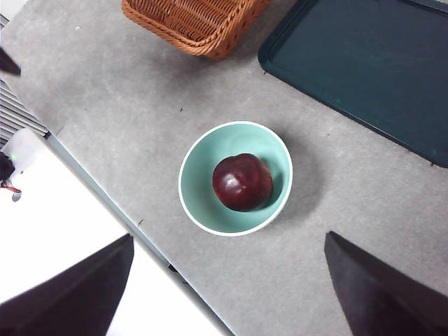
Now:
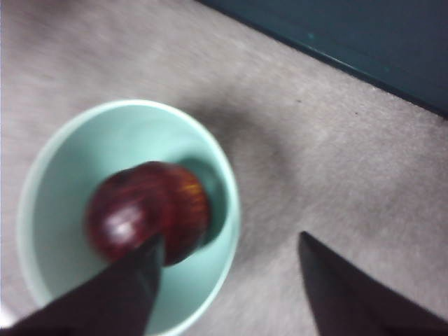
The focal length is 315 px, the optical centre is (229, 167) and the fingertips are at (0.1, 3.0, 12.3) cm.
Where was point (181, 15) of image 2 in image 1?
[265, 83]
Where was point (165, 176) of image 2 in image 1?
[254, 160]
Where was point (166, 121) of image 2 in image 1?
[255, 134]
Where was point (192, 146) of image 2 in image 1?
[266, 152]
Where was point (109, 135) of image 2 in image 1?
[222, 140]
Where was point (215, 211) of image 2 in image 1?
[275, 187]
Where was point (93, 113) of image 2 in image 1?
[214, 128]
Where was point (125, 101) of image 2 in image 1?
[234, 122]
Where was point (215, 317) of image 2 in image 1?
[269, 248]
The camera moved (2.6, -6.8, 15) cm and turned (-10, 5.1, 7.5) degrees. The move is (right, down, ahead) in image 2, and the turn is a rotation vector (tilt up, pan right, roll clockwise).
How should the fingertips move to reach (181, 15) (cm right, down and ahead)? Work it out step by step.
In image 1: (265, 83)
Lens distortion: small
With the camera's turn undone = (265, 83) rotated by (10, -5.1, -7.5) degrees = (223, 19)
Disparity in x = 223 - 181 = 42 px
Pixels from centre = 223 - 229 = -6 px
Depth = (focal length * move right - pixels from centre * move ahead) / disparity = (315 * 2.6 - (-6) * 15) / 42 = (819 - (-90)) / 42 = 909 / 42 = 21.6 cm
Right of the camera = (x - centre x) * depth / focal length = (181 - 229) * 21.6 / 315 = -3.3 cm
Down from the camera = (y - centre y) * depth / focal length = (15 - 167) * 21.6 / 315 = -10.4 cm
From the fingertips = (right, down, depth) - fingertips = (-3.3, -10.4, 21.6) - (0.1, 3.0, 12.3) = (-3.4, -13.4, 9.3) cm
Would closing now pinch that exact spot? no
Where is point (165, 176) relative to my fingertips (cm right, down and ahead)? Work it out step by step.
In image 1: (254, 160)
Lens distortion: small
With the camera's turn undone = (254, 160) rotated by (10, -5.1, -7.5) degrees = (221, 103)
Disparity in y = 103 - 176 = -73 px
Pixels from centre = 103 - 167 = -64 px
Depth = (focal length * move down - pixels from centre * move ahead) / disparity = (315 * (-6.8) - (-64) * 15) / (-73) = (-2142 - (-960)) / (-73) = -1182 / (-73) = 16.2 cm
Right of the camera = (x - centre x) * depth / focal length = (165 - 229) * 16.2 / 315 = -3.3 cm
Down from the camera = (y - centre y) * depth / focal length = (176 - 167) * 16.2 / 315 = 0.5 cm
From the fingertips = (right, down, depth) - fingertips = (-3.3, 0.5, 16.2) - (0.1, 3.0, 12.3) = (-3.4, -2.5, 3.9) cm
Would closing now pinch that exact spot? no
